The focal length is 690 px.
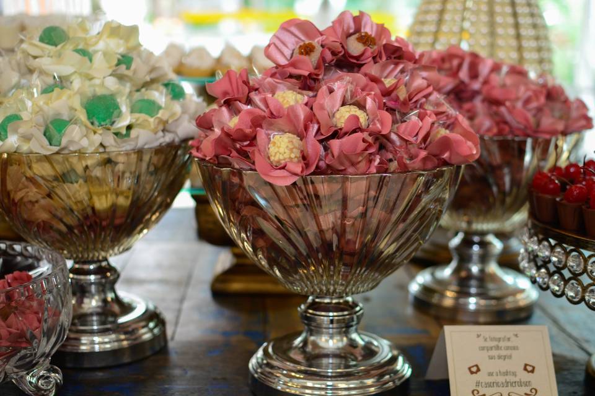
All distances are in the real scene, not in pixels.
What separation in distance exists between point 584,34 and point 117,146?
11.8 feet

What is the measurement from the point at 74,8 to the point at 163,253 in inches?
53.0

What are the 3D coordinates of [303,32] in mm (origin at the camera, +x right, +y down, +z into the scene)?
(6, -159, 662)

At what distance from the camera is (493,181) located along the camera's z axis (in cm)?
86

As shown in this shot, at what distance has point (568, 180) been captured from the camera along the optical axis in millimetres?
691

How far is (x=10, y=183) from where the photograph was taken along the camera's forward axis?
27.0 inches

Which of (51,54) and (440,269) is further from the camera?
(440,269)

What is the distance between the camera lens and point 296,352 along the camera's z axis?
0.71 meters

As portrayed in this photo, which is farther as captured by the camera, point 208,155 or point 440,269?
point 440,269

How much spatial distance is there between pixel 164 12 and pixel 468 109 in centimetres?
432

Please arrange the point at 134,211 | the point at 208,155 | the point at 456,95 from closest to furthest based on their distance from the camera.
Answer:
the point at 208,155 < the point at 134,211 < the point at 456,95

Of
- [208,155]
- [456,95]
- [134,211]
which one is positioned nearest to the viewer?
[208,155]

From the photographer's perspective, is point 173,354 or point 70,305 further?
point 173,354

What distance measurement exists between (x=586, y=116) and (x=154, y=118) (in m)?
0.55

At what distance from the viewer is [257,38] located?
4.72 meters

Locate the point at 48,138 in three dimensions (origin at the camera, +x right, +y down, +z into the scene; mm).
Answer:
(-244, -58, 676)

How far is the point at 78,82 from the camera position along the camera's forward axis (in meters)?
0.70

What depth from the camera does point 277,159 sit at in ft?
1.86

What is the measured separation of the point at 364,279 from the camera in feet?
2.15

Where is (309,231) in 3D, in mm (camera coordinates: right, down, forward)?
(10, 29, 596)

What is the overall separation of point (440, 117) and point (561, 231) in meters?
0.15

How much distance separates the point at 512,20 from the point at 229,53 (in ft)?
1.58

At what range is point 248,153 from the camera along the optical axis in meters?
0.60
